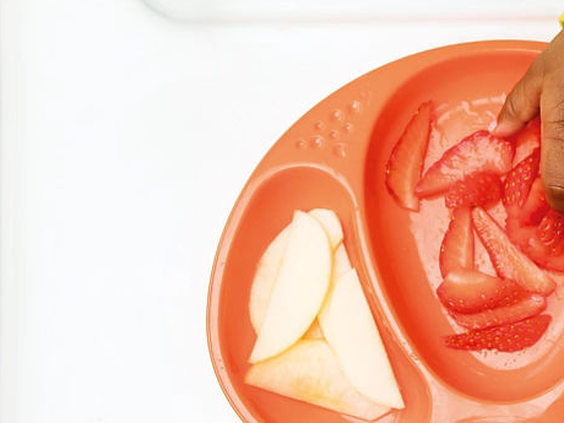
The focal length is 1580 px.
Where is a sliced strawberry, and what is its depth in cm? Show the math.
Pixel: (410, 156)
Opposite edges: (397, 201), (424, 101)
Size in pixels = √((424 - 397)² + (201 - 101)²) = 104 px
Real size ≈ 4.4 cm
Distance = focal length × real size / size in pixels = 1580 × 4.4 / 104 = 66.8 cm
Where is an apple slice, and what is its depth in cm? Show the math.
Pixel: (296, 288)
Opposite edges: (262, 359), (318, 222)
Size in pixels = √((318 - 262)² + (359 - 222)²) = 148 px
Real size ≈ 6.2 cm
Distance = focal length × real size / size in pixels = 1580 × 6.2 / 148 = 66.2 cm
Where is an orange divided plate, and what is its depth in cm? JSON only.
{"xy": [537, 381], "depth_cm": 66.7}
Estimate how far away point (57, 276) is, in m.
0.667
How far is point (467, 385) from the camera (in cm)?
66.4
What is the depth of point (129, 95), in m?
0.670
